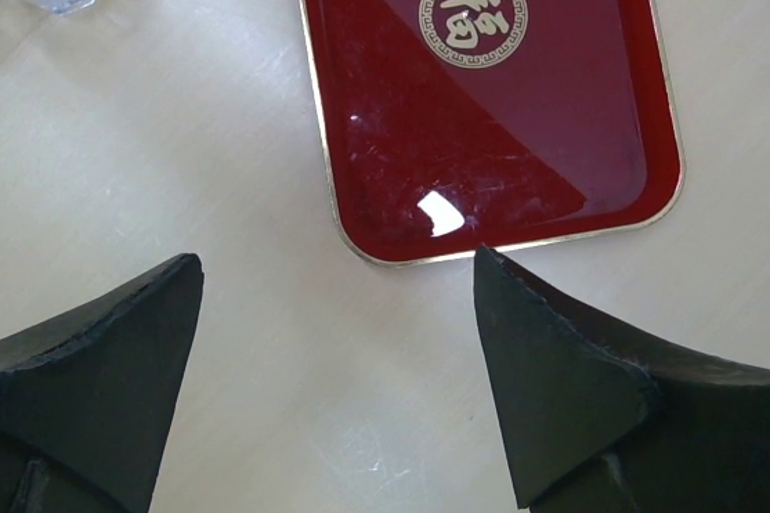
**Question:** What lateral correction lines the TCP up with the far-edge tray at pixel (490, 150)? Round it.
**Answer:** Estimate: 7 centimetres to the right.

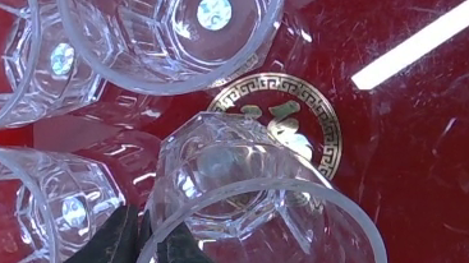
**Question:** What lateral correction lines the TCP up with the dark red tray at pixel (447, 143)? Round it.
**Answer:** Estimate: 11 centimetres to the right.

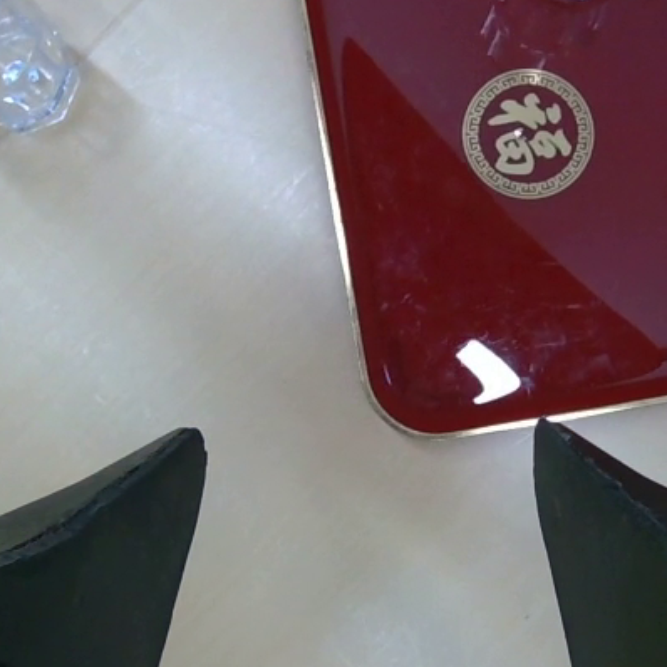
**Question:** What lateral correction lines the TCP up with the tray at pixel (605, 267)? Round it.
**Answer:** Estimate: 10 centimetres to the right.

